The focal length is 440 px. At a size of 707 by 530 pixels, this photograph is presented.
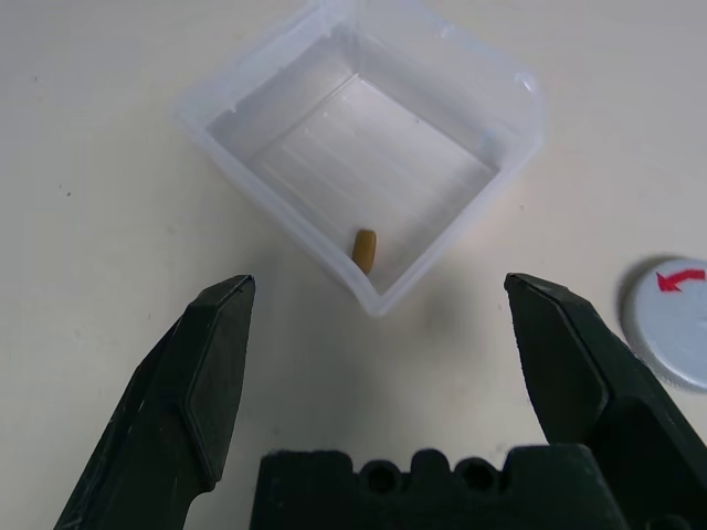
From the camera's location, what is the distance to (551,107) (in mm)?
207

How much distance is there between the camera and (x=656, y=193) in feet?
0.61

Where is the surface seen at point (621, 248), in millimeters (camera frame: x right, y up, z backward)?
(113, 6, -176)

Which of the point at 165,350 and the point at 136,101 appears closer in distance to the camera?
the point at 165,350

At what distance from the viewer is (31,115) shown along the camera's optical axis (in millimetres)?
227

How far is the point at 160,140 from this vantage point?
0.21 m

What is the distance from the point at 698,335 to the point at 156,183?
0.23m

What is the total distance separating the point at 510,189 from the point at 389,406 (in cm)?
10.6

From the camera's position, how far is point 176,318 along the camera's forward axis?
178 millimetres

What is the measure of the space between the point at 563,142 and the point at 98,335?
0.22m

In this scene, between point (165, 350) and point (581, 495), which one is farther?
point (165, 350)

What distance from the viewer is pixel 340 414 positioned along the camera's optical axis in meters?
0.16

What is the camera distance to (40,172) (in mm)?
212

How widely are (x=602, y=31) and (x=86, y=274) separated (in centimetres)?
27.7

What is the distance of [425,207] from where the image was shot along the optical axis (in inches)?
7.42

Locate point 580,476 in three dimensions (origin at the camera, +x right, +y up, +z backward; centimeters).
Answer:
(3.2, -2.9, -5.9)

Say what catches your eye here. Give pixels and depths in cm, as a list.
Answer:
- cap (666, 320): 16.0 cm
- box (365, 156): 20.2 cm
